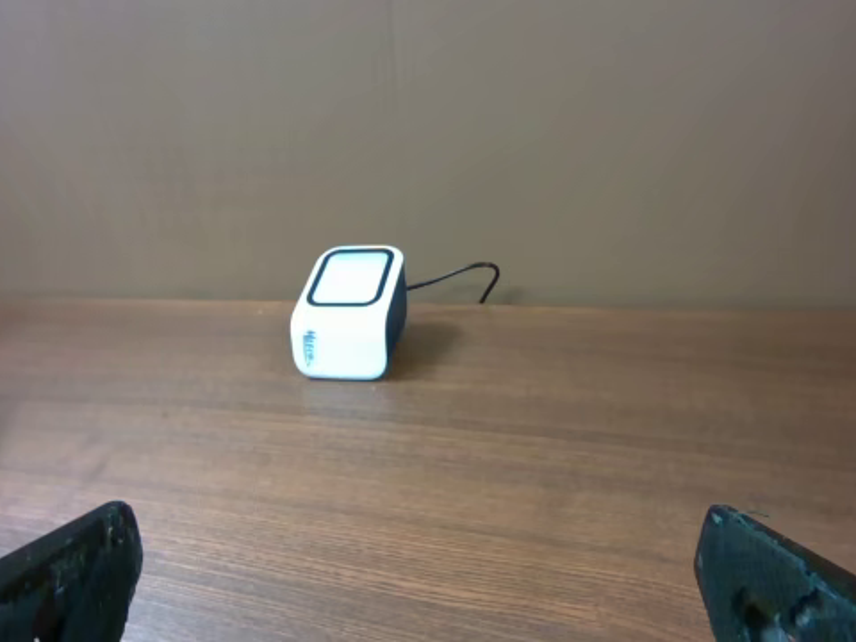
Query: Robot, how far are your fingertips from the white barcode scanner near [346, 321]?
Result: Around 41.5 centimeters to the white barcode scanner near [346, 321].
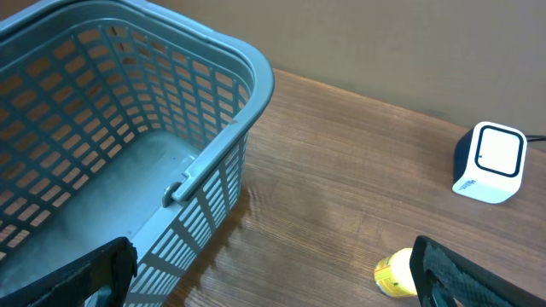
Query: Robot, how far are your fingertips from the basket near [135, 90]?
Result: Around 43.3 centimeters to the basket near [135, 90].
